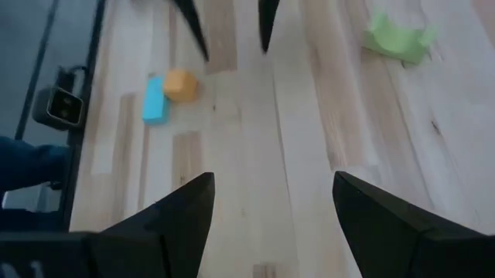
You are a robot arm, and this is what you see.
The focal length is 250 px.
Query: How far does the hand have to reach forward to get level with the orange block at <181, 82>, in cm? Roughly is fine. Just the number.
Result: 21
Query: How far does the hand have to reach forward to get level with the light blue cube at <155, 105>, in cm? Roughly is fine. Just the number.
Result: 21
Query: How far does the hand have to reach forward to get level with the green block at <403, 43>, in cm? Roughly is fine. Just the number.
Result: 18
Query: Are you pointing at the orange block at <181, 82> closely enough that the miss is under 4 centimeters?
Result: No
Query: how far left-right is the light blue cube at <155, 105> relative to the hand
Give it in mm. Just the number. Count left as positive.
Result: +131
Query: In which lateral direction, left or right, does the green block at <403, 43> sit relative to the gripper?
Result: right
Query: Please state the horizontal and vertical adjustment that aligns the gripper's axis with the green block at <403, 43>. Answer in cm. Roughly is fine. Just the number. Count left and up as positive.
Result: (-15, +6)
